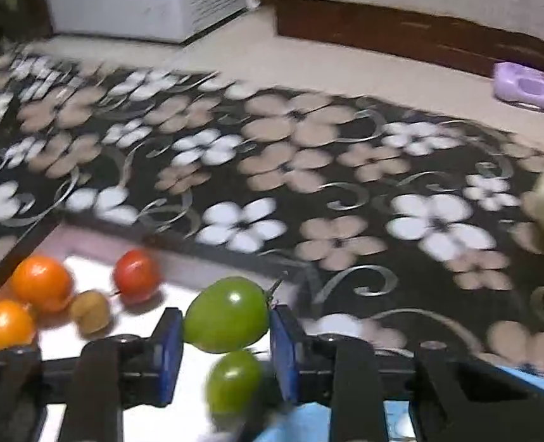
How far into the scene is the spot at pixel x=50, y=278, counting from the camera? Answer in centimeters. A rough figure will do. 25 centimeters
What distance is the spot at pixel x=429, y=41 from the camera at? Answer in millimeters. 1539 millimeters
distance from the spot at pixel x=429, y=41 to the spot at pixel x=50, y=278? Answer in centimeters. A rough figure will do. 161 centimeters
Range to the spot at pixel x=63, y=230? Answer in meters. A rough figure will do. 0.30 meters
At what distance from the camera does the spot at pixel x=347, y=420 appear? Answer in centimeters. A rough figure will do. 7 centimeters
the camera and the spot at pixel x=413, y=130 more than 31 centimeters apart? Yes
